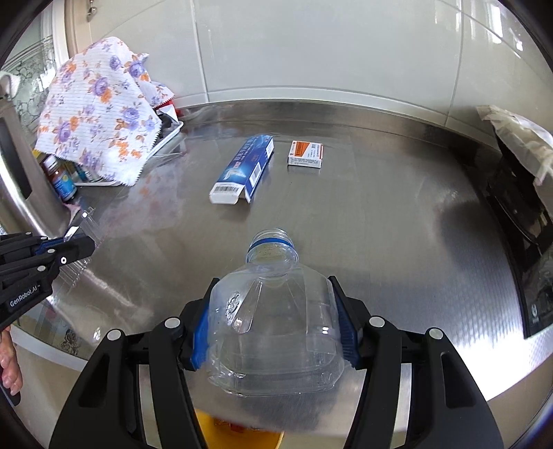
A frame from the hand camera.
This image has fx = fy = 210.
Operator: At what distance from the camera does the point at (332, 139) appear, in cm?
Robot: 37.2 cm.
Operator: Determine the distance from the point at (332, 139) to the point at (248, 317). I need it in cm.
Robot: 37.2 cm.
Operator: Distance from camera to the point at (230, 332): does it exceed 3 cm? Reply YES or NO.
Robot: YES.
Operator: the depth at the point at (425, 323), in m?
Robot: 0.151 m.
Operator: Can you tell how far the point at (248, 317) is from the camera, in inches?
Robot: 3.5 in.
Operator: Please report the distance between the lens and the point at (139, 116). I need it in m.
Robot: 0.319 m.
